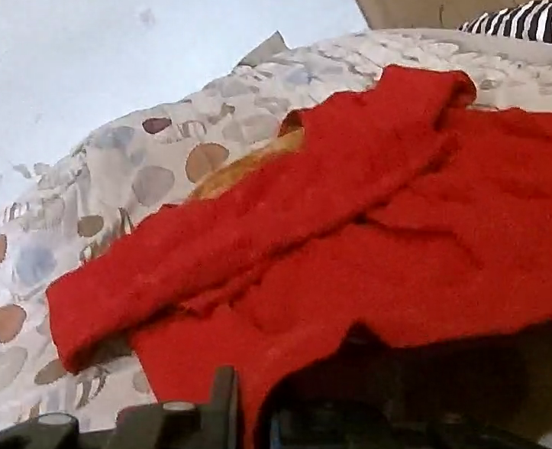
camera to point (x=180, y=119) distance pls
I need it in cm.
That's 76.7 cm.
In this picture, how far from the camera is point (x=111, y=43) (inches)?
57.0 in, roughly.
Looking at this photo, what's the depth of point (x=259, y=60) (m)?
About 1.345 m.
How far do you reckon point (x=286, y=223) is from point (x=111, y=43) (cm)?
I get 124.6 cm.
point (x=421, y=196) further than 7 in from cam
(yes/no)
yes
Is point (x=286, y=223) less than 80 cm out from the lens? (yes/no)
yes
